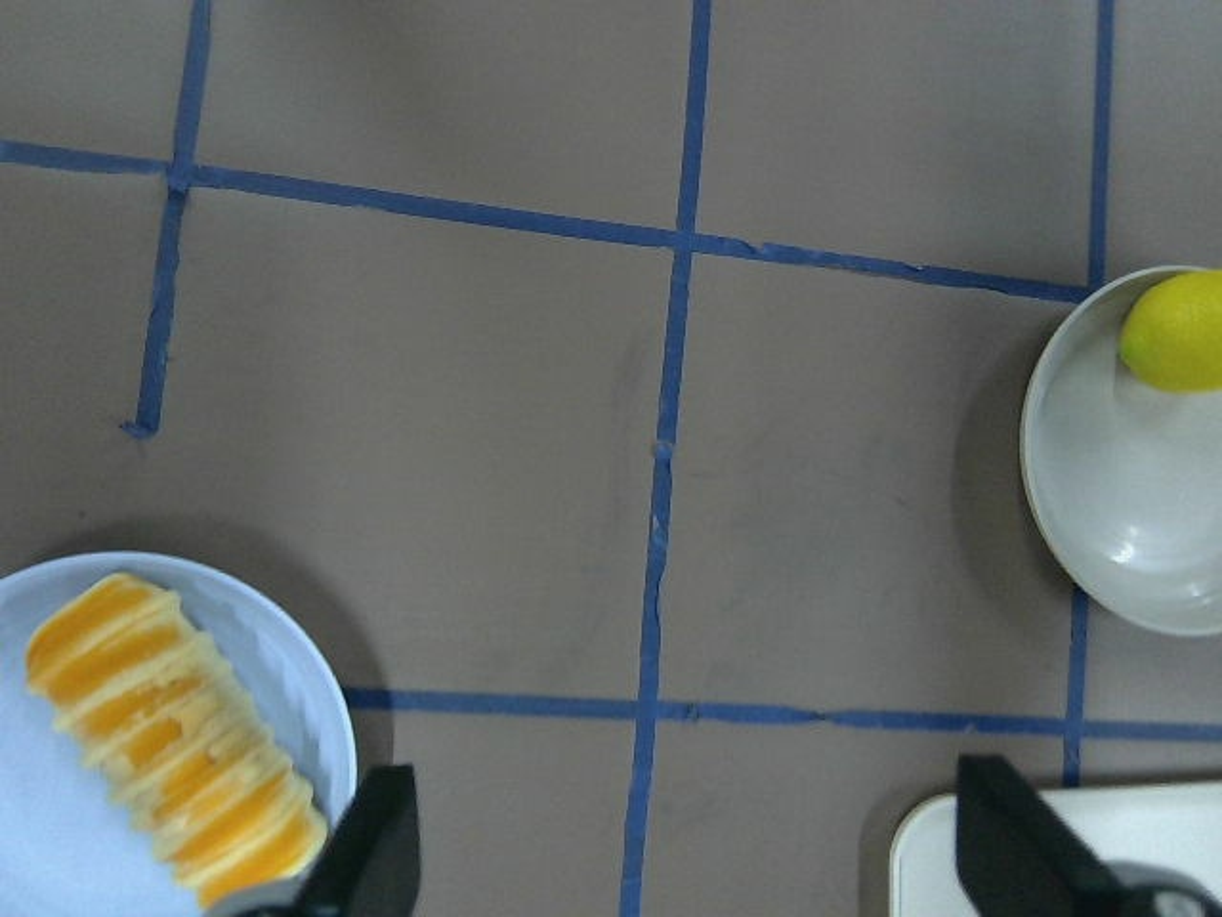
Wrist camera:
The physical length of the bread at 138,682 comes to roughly 14.5 cm.
